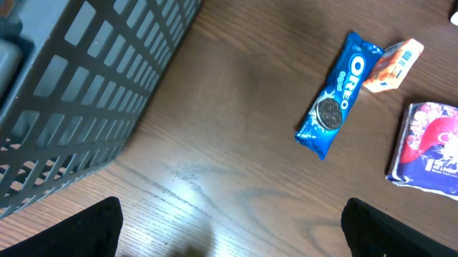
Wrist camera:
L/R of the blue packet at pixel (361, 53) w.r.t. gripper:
right
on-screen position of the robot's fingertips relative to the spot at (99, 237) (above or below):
above
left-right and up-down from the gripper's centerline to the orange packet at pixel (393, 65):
right 22.9 cm, up 1.0 cm
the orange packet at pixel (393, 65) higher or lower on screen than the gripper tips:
higher
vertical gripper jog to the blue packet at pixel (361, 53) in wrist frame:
up 2.0 cm
